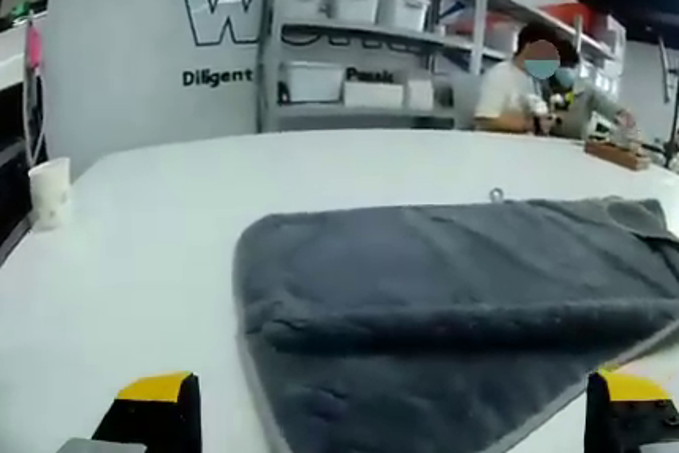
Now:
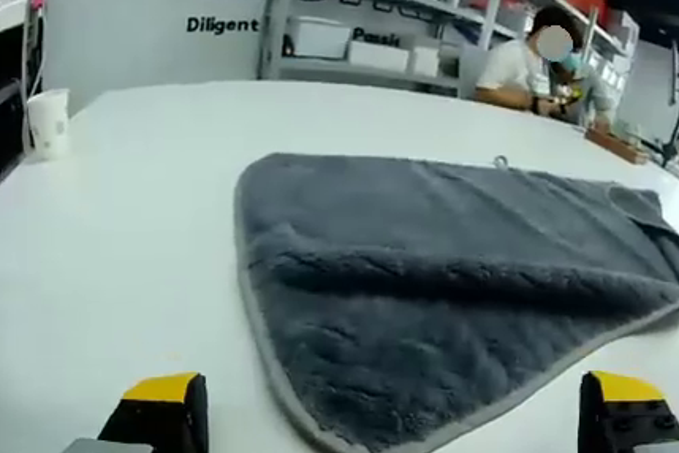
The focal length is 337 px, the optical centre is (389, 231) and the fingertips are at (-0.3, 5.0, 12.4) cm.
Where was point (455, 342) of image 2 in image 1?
[446, 393]
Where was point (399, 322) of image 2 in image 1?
[391, 378]
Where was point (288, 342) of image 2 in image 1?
[285, 405]
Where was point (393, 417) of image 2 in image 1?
out of view
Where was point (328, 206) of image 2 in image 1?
[321, 267]
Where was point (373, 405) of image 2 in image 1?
out of view
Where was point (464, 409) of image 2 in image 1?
out of view
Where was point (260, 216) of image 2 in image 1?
[255, 284]
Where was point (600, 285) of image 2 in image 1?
[597, 318]
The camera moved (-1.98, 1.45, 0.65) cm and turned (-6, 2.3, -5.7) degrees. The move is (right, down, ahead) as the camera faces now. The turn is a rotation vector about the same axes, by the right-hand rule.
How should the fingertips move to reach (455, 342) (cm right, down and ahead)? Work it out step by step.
Match in image 1: (446, 393)
Lens distortion: noticeable, but triangulation still works here
With the camera's turn undone = (446, 393) rotated by (6, -2.3, 5.7) degrees = (416, 355)
Shift in x = 416 - 455 = -39 px
Pixels from centre = 416 - 389 = 27 px
Depth = (focal length · move right - pixels from centre · move ahead) / shift = (337 · (-1.98) - 27 · 0.65) / (-39) = (-667.26 - 17.55) / (-39) = -684.81 / (-39) = 17.6 cm
Right of the camera ≈ 3.6 cm
Down from the camera ≈ 6.1 cm
Offset = (right, down, depth) - fingertips = (3.6, 6.1, 17.6) - (-0.3, 5.0, 12.4) = (3.9, 1.1, 5.2) cm
If I closed now, would that point be between the fingertips? no
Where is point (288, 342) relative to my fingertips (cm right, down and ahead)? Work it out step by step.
Match in image 1: (285, 405)
Lens distortion: too large to triangulate
Depth ≈ 15.1 cm
Right of the camera ≈ -4.8 cm
Down from the camera ≈ 5.4 cm
Offset = (right, down, depth) - fingertips = (-4.8, 5.4, 15.1) - (-0.3, 5.0, 12.4) = (-4.5, 0.4, 2.7) cm
If I closed now, would that point be between the fingertips? no
